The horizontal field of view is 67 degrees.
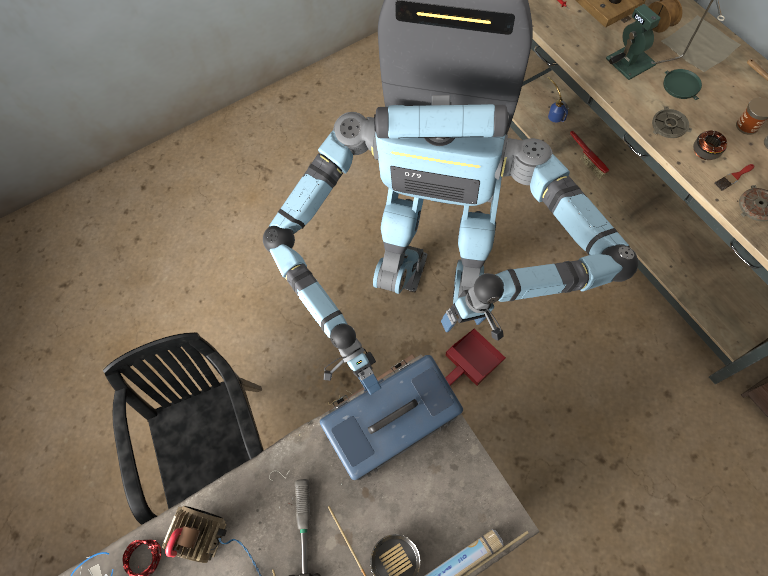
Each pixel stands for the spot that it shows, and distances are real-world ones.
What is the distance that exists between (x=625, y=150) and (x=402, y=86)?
1.640 metres

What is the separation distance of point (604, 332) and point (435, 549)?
1493mm

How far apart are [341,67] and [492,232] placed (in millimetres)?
1897

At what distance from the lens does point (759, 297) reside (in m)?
2.563

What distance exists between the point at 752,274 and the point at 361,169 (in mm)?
2004

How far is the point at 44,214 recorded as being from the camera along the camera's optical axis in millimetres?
3286

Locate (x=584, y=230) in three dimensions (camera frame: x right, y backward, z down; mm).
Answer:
(562, -1623, -161)

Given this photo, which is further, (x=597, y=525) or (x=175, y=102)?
(x=175, y=102)

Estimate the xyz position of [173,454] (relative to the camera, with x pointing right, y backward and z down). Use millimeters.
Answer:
(-826, -2270, 653)

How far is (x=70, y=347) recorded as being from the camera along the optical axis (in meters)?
2.943

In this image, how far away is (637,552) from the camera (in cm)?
240.5

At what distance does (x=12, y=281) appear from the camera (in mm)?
3121

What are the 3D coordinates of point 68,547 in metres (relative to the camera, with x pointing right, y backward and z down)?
(-1.393, -2.554, 1.146)

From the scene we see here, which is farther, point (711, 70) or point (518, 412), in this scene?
point (518, 412)

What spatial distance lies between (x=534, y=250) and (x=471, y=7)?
1.687m

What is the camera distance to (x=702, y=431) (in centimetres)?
258.3

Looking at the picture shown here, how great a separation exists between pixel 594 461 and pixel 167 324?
215.8 centimetres

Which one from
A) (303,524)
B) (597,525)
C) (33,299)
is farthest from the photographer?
(33,299)

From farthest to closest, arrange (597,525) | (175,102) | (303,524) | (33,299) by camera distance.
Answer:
(175,102) → (33,299) → (597,525) → (303,524)

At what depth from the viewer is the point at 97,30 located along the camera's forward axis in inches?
108.04

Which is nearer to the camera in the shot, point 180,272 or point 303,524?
point 303,524

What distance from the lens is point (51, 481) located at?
8.778 feet

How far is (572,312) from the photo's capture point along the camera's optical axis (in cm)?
284.9
